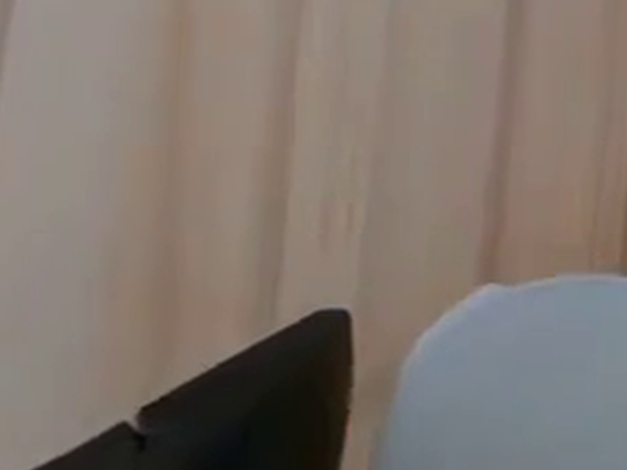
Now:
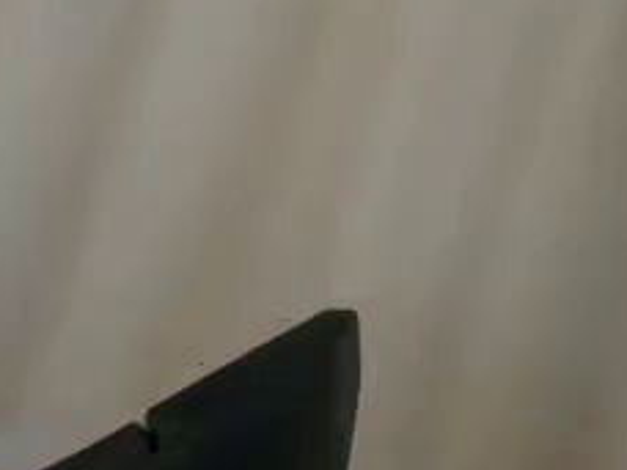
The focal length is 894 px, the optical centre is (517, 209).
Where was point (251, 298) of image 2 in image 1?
out of view
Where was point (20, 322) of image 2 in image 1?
out of view
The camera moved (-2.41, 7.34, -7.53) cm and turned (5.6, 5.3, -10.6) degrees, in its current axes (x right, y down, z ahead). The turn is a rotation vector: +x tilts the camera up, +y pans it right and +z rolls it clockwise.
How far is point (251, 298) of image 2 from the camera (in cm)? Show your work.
Match in image 1: out of view, so can't triangulate
Estimated depth ~ 20.5 cm
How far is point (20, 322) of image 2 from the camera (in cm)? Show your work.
Match in image 1: out of view, so can't triangulate
Estimated depth ~ 20.0 cm
